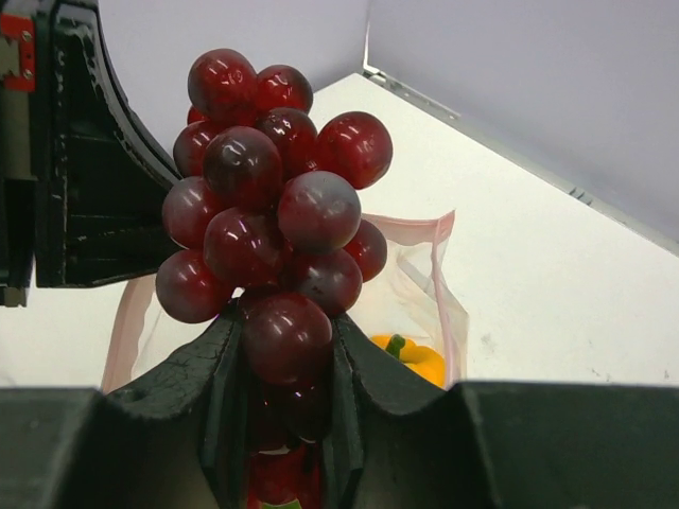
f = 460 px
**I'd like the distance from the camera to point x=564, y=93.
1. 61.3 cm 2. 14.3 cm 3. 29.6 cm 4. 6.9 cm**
1.

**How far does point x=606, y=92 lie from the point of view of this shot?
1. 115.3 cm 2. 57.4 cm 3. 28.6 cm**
2.

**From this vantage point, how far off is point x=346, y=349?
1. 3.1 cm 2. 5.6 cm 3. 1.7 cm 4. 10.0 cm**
4.

